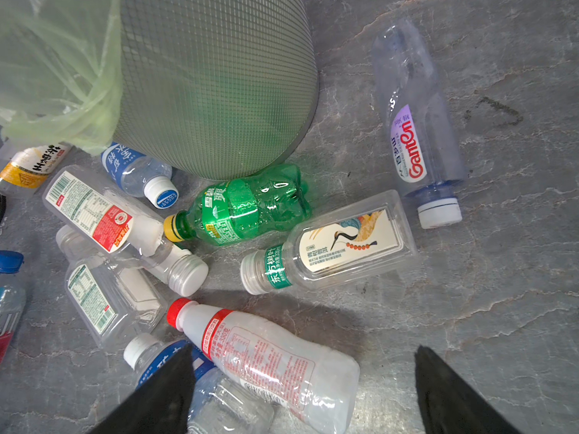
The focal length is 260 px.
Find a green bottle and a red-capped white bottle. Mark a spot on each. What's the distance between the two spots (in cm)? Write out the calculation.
Green bottle: pixel (239, 208), depth ≈ 24.3 cm
Red-capped white bottle: pixel (303, 375), depth ≈ 20.1 cm
Offset in the image plane ≈ 13.7 cm
Depth offset = 24.3 - 20.1 = 4.2 cm
Straight-line distance = √(offset in the image plane² + depth offset²) = √(13.7² + 4.2²) = 14.3 cm
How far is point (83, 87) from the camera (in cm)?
12.4
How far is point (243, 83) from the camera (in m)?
0.192
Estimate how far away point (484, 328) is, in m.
0.225
